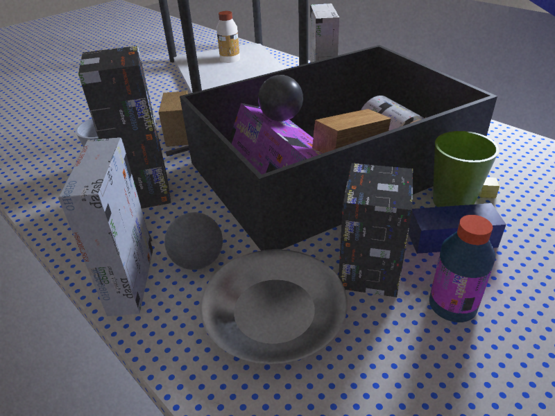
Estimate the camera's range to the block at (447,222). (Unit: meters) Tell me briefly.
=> Roughly 0.573m.
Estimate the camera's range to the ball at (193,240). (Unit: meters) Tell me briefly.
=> Roughly 0.537m.
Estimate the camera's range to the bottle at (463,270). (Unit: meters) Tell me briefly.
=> Roughly 0.458m.
